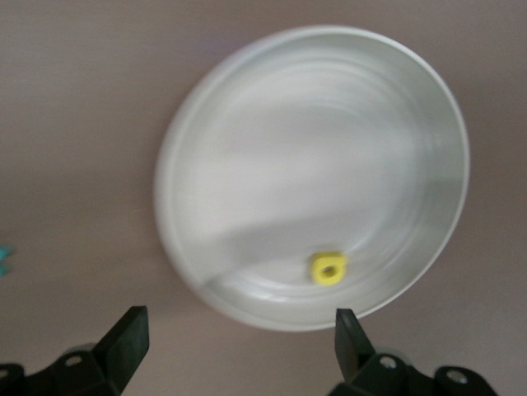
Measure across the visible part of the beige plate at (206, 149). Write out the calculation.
Actual size ≈ 19.8 cm
Edges: (196, 293), (426, 63)
Size in the image = √((426 - 196)² + (293 - 63)²) = 325 px
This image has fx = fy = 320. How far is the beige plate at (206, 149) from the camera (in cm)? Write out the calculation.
Distance from the camera = focal length × actual size / size in the image = 320 × 19.8 / 325 = 19.5 cm
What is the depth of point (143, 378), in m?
0.263
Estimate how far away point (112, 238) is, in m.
0.217
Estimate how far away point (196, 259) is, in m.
0.212
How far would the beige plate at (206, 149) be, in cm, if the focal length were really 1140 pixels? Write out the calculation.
Distance from the camera = focal length × actual size / size in the image = 1140 × 19.8 / 325 = 69.5 cm
